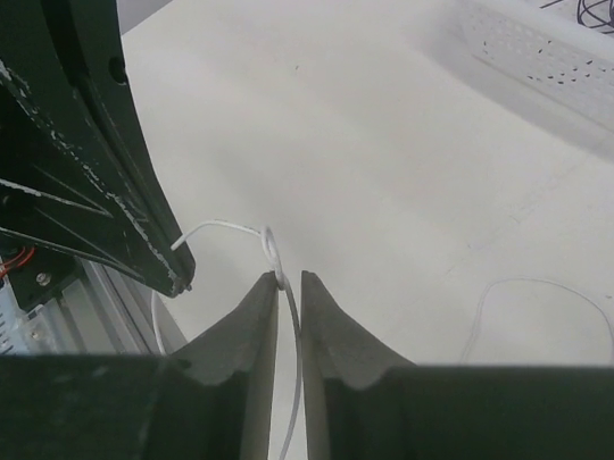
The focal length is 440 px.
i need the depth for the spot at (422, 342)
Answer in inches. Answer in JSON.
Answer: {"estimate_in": 12.9}
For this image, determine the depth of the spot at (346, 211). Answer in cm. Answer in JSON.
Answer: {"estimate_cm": 40.1}
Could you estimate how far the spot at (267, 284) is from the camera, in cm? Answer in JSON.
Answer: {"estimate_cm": 13.5}
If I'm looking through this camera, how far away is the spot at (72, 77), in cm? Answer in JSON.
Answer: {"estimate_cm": 13.6}
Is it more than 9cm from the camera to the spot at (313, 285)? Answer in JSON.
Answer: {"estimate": true}
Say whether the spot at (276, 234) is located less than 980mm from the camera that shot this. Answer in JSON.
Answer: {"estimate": true}
